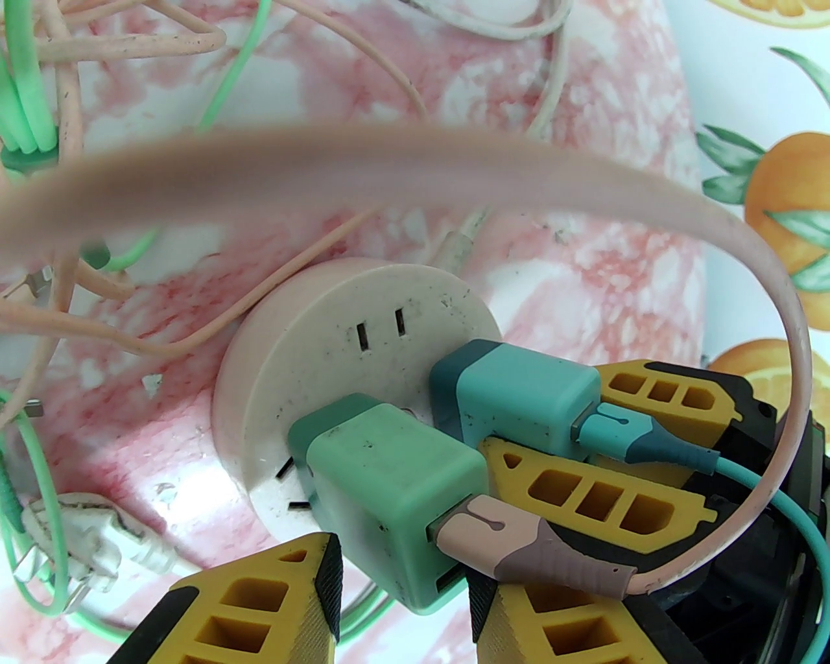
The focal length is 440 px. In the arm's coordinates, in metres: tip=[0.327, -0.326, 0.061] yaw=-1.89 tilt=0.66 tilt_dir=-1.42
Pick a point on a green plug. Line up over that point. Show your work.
Green plug: pixel (388, 492)
Spot straight below the gripper: (379, 536)
Offset right in the image ≈ -0.004 m
Offset up in the image ≈ 0.019 m
Image right, in the arm's axes = (cos(yaw), sin(yaw)) = (cos(-1.89), sin(-1.89)) = (-0.314, -0.949)
Image up, in the arm's axes = (-sin(yaw), cos(yaw)) = (0.949, -0.314)
Move = offset right · image right + offset up · image up = -0.004 · (-0.314, -0.949) + 0.019 · (0.949, -0.314) = (0.019, -0.002) m
Goal = tip + move = (0.327, -0.326) + (0.019, -0.002) = (0.346, -0.328) m
Distance to move = √(0.019² + (-0.002)²) = 0.019 m
Lined up to begin with (within 0.02 m)? 0.019 < 0.02, so yes
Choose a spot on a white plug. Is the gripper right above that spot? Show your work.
White plug: pixel (91, 545)
Spot straight below the gripper: (379, 536)
Offset right in the image ≈ -0.068 m
Offset up in the image ≈ -0.008 m
Image right, in the arm's axes = (cos(yaw), sin(yaw)) = (cos(-1.89), sin(-1.89)) = (-0.314, -0.949)
Image up, in the arm's axes = (-sin(yaw), cos(yaw)) = (0.949, -0.314)
Move = offset right · image right + offset up · image up = -0.068 · (-0.314, -0.949) + (-0.008) · (0.949, -0.314) = (0.014, 0.067) m
Goal = tip + move = (0.327, -0.326) + (0.014, 0.067) = (0.341, -0.259) m
Distance to move = √(0.014² + 0.067²) = 0.068 m
Lined up (within 0.02 m)? 0.068 ≥ 0.02, so no
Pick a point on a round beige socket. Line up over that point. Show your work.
Round beige socket: pixel (350, 363)
Spot straight below the gripper: (379, 536)
Offset right in the image ≈ 0.011 m, ignoring height (the point only appears left of the landing spot because of the viewpoint)
Offset up in the image ≈ 0.032 m
Image right, in the arm's axes = (cos(yaw), sin(yaw)) = (cos(-1.89), sin(-1.89)) = (-0.314, -0.949)
Image up, in the arm's axes = (-sin(yaw), cos(yaw)) = (0.949, -0.314)
Move = offset right · image right + offset up · image up = 0.011 · (-0.314, -0.949) + 0.032 · (0.949, -0.314) = (0.027, -0.020) m
Goal = tip + move = (0.327, -0.326) + (0.027, -0.020) = (0.354, -0.346) m
Distance to move = √(0.027² + (-0.020)²) = 0.034 m
Lined up to begin with (within 0.02 m)? 0.034 ≥ 0.02, so no
